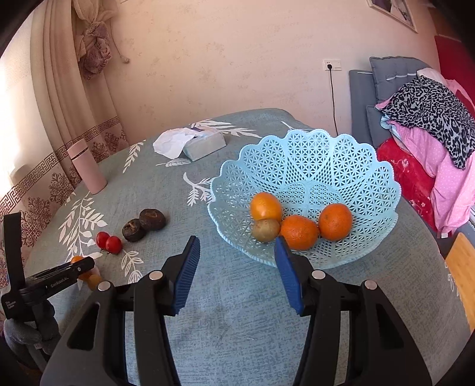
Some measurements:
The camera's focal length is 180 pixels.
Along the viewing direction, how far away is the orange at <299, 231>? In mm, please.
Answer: 157 millimetres.
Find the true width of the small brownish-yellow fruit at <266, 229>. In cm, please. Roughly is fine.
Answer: 3 centimetres.
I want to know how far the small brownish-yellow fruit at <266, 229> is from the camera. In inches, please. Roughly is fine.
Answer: 7 inches.
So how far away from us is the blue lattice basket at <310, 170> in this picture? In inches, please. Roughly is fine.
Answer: 10 inches.
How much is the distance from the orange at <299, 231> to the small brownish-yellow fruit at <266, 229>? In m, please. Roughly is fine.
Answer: 0.03 metres.
